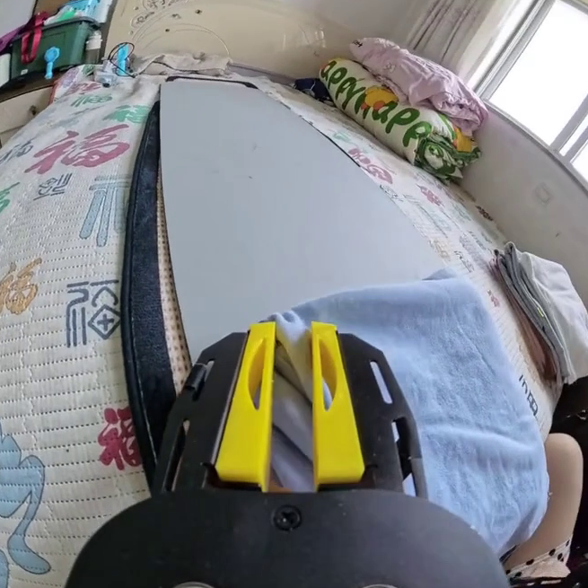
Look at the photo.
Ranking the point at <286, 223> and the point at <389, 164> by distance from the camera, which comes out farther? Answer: point at <389, 164>
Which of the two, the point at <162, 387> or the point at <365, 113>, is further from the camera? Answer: point at <365, 113>
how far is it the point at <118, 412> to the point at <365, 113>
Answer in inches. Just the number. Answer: 90.1
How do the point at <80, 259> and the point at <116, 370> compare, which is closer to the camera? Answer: point at <116, 370>
